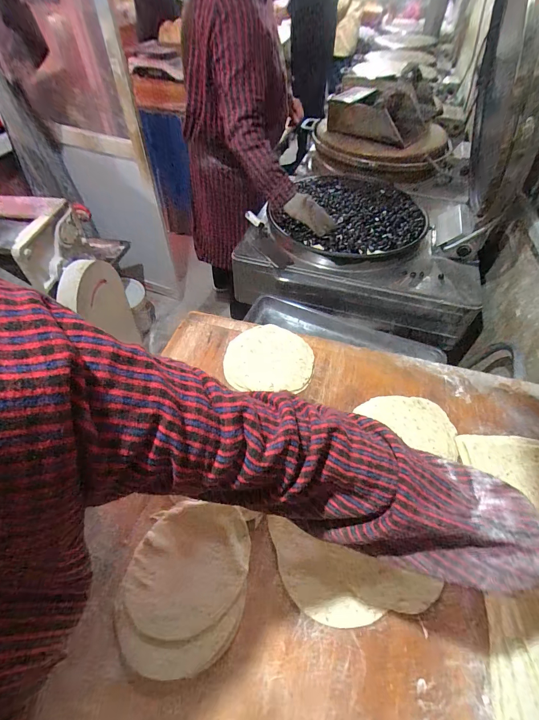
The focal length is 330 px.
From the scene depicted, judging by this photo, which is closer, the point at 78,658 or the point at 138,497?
the point at 78,658

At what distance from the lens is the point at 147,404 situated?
0.19 meters

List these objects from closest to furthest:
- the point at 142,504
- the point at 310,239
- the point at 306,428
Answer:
the point at 306,428, the point at 142,504, the point at 310,239

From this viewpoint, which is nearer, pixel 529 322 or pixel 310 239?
pixel 529 322

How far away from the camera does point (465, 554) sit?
273 millimetres

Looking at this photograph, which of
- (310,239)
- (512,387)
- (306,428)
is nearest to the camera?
(306,428)

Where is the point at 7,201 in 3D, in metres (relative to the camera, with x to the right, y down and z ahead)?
(-0.902, -0.543, 1.131)

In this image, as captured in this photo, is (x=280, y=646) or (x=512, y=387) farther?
(x=512, y=387)

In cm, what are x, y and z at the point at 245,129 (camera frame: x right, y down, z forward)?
(-6.8, -66.2, 94.6)

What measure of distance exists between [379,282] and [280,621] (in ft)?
2.92

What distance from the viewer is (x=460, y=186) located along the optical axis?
1403 millimetres

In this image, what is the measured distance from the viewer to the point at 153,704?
35.0 centimetres

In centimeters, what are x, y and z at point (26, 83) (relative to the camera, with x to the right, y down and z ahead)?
(-98.4, -112.0, 133.3)

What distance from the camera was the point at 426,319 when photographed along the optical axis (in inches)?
40.81

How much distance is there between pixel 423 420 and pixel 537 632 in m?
0.28

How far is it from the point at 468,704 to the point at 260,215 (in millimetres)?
1292

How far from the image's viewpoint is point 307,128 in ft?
5.11

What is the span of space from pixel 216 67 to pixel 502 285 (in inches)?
44.18

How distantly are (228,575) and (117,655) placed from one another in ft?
0.46

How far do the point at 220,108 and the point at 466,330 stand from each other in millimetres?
1082

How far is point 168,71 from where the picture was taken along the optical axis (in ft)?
6.28

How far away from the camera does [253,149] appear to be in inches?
37.94

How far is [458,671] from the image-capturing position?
14.71 inches
